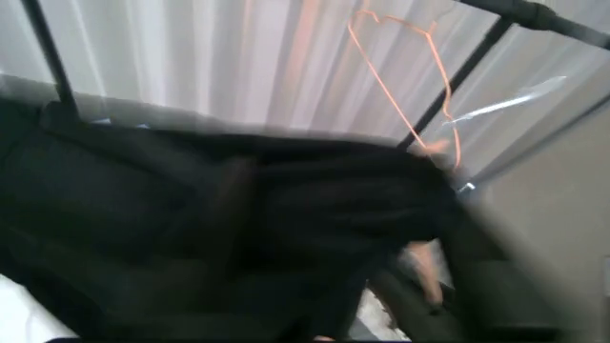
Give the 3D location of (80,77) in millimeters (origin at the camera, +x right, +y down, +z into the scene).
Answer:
(-869, -375, 1192)

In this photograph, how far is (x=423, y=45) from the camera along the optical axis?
1.104 meters

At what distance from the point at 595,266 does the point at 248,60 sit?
5.052ft

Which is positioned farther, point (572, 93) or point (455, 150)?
point (455, 150)

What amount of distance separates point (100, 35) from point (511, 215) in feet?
6.279

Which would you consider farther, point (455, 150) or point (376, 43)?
point (455, 150)

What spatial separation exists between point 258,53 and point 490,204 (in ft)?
4.524

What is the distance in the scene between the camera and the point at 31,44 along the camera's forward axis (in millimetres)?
1111

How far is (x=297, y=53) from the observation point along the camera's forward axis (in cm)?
115.1

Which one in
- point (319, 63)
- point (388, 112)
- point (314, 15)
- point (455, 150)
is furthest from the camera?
point (455, 150)

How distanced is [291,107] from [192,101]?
0.432 m

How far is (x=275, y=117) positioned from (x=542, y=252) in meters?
1.318

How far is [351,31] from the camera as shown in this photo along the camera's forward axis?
1.071m

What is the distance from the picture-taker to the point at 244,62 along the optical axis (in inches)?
46.91

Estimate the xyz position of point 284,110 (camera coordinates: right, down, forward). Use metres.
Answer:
(-0.083, -0.279, 1.383)

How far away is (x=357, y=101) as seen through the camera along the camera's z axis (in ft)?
4.291

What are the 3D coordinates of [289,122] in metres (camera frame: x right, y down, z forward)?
(-0.064, -0.236, 1.431)

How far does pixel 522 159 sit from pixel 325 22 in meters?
1.185

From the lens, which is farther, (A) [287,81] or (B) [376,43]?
(A) [287,81]

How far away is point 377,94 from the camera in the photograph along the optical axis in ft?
4.197

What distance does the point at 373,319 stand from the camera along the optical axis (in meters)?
0.862

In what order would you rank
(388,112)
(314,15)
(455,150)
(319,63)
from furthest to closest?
(455,150) > (388,112) > (319,63) > (314,15)

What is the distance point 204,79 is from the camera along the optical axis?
1.243m
